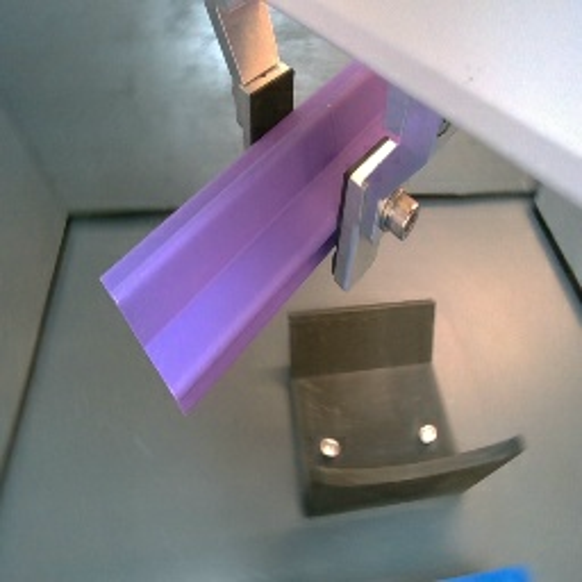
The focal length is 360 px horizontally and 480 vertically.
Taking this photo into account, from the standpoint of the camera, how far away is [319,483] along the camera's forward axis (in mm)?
192

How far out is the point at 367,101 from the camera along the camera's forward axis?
15.1 cm

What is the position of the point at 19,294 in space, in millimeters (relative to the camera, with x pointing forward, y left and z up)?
(284, 213, -1)

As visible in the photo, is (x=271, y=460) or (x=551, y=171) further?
(x=271, y=460)

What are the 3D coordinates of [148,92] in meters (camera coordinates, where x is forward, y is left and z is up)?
(0.338, 0.129, 0.145)

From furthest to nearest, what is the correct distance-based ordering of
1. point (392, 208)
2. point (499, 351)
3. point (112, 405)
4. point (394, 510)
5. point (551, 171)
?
1. point (499, 351)
2. point (112, 405)
3. point (394, 510)
4. point (392, 208)
5. point (551, 171)

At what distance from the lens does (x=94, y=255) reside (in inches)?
13.15

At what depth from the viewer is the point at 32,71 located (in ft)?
1.063

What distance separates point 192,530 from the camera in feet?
0.783

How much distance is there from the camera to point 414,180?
1.258 ft

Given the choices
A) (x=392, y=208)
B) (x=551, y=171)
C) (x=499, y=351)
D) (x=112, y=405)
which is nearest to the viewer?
(x=551, y=171)

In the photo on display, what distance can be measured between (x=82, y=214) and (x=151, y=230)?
0.221 ft

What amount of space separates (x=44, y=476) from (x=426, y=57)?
11.68 inches

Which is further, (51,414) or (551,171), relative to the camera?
(51,414)

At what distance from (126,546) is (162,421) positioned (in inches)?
2.57

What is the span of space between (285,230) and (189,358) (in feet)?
0.158

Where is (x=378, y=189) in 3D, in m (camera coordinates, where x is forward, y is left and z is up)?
(0.114, -0.030, 0.025)

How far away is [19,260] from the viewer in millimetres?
292

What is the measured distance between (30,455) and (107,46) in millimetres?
272

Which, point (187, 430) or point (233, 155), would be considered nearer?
point (187, 430)

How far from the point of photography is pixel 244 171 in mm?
126

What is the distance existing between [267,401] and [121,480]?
0.112 m

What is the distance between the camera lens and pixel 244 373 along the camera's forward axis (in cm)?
29.1
